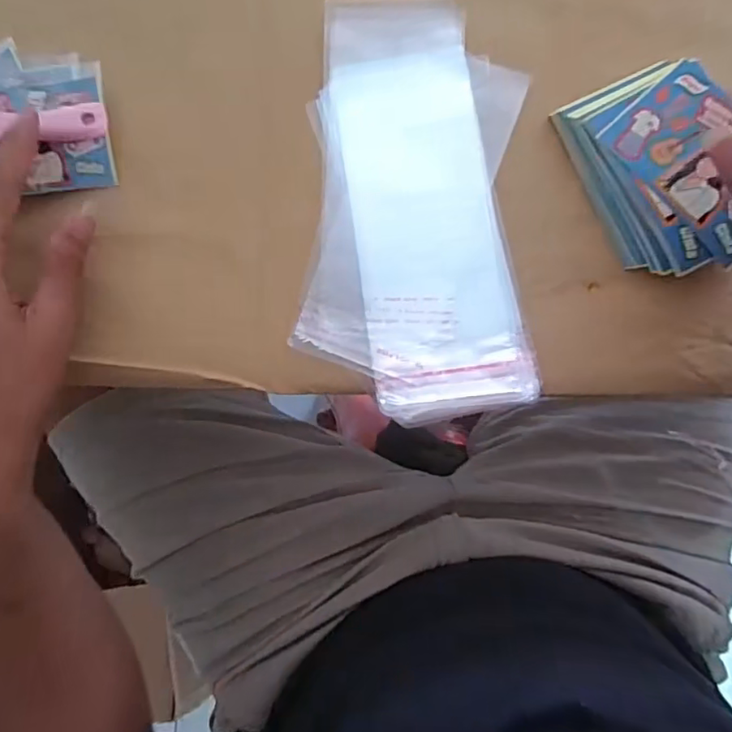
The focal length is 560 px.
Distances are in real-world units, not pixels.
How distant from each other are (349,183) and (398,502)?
28.8 centimetres

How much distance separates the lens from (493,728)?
312 millimetres

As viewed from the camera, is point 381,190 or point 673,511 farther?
point 673,511

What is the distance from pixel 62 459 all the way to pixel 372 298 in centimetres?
32.8

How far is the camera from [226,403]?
493 millimetres

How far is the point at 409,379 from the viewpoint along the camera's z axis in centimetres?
28.5

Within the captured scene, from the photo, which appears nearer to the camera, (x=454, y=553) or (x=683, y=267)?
(x=683, y=267)

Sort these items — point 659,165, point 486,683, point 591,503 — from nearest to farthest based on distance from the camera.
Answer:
point 659,165 < point 486,683 < point 591,503

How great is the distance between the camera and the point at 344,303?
29.4cm

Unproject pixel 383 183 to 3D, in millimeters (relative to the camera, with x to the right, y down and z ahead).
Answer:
(8, -99, 295)

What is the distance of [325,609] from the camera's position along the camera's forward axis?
435mm

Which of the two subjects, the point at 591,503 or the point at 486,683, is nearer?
the point at 486,683

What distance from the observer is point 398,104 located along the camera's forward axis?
29.5 centimetres

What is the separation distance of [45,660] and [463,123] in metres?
0.354

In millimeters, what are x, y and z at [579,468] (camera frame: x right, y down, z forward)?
(172, 82, 498)

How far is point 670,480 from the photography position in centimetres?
51.0

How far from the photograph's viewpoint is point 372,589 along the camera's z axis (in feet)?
1.408

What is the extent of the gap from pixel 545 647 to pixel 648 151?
282 mm

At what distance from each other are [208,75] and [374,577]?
1.191 ft

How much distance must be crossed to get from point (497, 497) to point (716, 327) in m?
0.227

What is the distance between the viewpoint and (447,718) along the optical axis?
322 mm

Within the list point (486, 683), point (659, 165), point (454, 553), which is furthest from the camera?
point (454, 553)

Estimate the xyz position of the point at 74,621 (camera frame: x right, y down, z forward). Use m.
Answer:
(-0.161, 0.139, 0.299)
